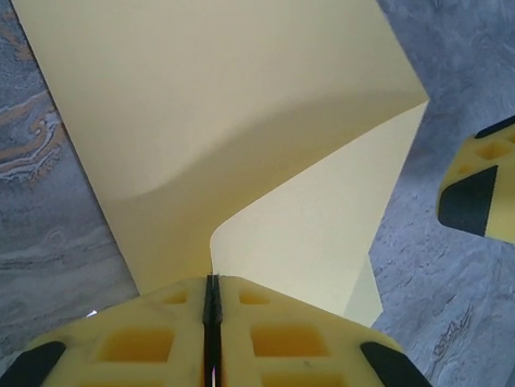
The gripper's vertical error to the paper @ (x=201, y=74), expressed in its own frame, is 3.7 cm up.
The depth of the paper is 11.9 cm.
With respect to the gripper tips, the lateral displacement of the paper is 0.3 cm left.
